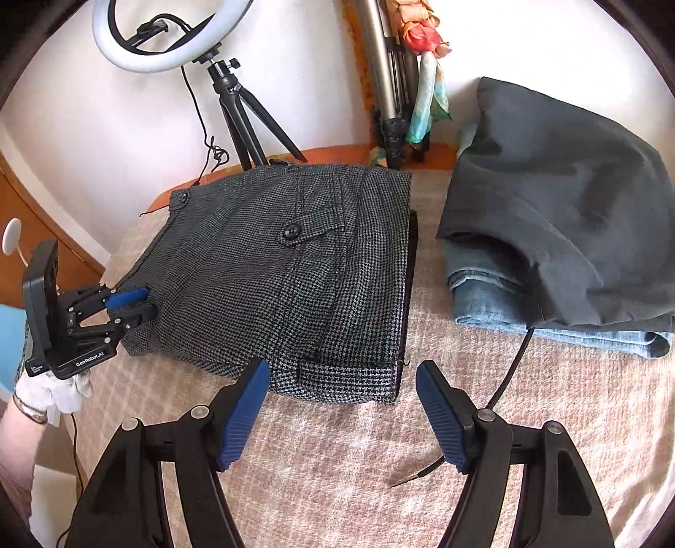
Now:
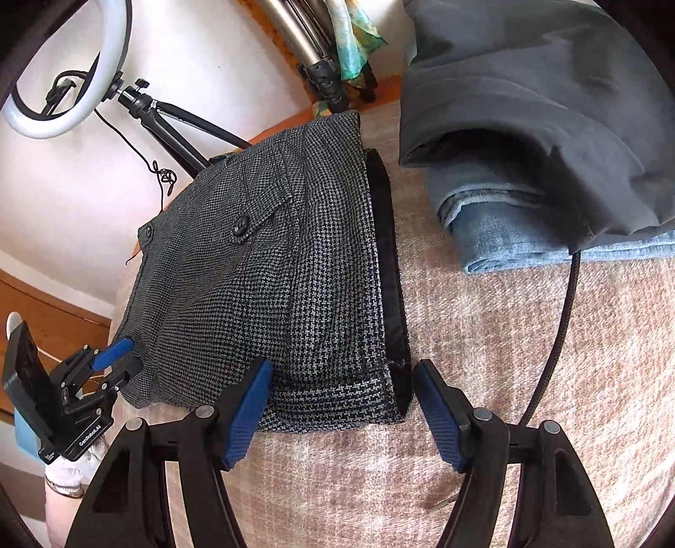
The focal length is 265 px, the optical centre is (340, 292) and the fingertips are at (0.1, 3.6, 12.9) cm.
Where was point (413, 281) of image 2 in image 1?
[416, 318]
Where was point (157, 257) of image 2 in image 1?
[192, 226]
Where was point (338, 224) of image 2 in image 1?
[378, 261]
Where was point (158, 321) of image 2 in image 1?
[184, 282]
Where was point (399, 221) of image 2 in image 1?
[417, 272]
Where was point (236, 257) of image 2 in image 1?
[284, 257]
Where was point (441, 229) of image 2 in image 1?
[447, 289]
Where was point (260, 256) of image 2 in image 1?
[310, 264]
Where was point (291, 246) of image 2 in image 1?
[338, 265]
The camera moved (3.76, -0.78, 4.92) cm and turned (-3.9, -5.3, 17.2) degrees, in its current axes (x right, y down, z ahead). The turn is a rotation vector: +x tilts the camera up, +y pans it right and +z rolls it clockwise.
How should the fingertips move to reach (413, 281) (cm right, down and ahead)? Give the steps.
Same point in image 1: (416, 318)
Lens distortion: small
Without the rotation = (416, 318) rotated by (3.9, 5.3, -17.2) degrees = (445, 273)
Shift in x = 445 - 413 = 32 px
Pixels from centre = 445 - 340 = 105 px
Depth = (focal length * move right - pixels from centre * move ahead) / shift = (265 * 3.76 - 105 * 4.92) / 32 = (996.4 - 516.6) / 32 = 479.8 / 32 = 15.0 cm
Right of the camera = (x - centre x) * depth / focal length = (413 - 340) * 15.0 / 265 = 4.1 cm
Down from the camera = (y - centre y) * depth / focal length = (281 - 292) * 15.0 / 265 = -0.6 cm
From the fingertips = (right, down, depth) - fingertips = (4.1, -0.6, 15.0) - (0.1, 3.6, 12.9) = (4.0, -4.2, 2.1) cm
Would the fingertips close on that exact spot? no
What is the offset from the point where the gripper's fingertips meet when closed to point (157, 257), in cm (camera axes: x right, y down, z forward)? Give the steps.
Same point in image 1: (192, 226)
Lens distortion: too large to triangulate
Depth ~ 24.6 cm
Right of the camera ~ -20.7 cm
Down from the camera ~ -3.9 cm
From the fingertips = (right, down, depth) - fingertips = (-20.7, -3.9, 24.6) - (0.1, 3.6, 12.9) = (-20.8, -7.5, 11.7) cm
Would the fingertips close on that exact spot? no
